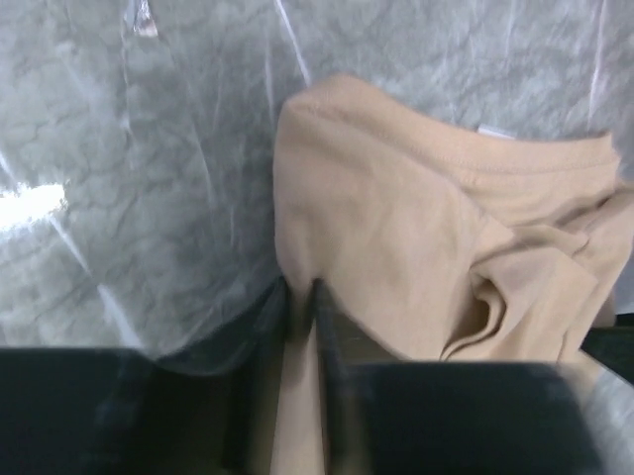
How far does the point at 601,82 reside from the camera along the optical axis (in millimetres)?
227

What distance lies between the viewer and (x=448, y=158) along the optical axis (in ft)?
0.583

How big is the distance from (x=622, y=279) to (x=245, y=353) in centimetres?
30.9

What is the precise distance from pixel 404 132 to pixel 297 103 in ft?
0.165

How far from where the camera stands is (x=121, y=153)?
0.121m

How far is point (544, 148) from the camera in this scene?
8.14 inches

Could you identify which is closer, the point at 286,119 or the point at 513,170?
the point at 286,119

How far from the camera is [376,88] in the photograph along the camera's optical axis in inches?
6.09

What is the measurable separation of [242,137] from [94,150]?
4.7 cm

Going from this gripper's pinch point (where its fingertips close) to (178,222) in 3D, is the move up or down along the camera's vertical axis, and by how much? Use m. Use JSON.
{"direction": "up", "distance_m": 0.024}

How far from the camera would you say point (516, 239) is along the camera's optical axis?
7.90 inches

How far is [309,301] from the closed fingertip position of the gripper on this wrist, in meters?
0.007

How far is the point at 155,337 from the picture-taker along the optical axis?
0.135 meters

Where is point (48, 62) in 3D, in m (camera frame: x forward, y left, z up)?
(0.109, 0.076, 0.050)

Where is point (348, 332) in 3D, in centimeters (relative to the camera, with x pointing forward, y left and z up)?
(9.2, -0.8, -2.2)

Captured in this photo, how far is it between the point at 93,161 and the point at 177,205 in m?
0.028

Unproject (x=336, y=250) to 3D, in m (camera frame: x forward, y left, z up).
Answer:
(0.155, -0.008, -0.004)

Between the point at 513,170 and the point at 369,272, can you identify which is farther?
the point at 513,170

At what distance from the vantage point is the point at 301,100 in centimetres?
14.2

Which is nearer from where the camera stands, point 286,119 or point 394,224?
point 286,119

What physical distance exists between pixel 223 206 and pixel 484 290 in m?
0.135

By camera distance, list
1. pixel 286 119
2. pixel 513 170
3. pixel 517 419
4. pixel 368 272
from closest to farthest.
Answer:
pixel 517 419, pixel 286 119, pixel 368 272, pixel 513 170

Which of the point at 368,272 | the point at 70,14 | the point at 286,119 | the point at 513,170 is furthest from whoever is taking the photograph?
the point at 513,170

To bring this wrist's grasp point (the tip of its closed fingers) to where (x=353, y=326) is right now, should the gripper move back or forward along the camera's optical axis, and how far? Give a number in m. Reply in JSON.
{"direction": "back", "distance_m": 0.052}

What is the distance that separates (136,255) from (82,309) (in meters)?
0.023

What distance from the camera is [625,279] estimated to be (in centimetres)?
27.8

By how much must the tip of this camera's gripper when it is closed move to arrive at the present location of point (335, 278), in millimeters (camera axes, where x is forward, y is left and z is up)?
(7, -14, 2)
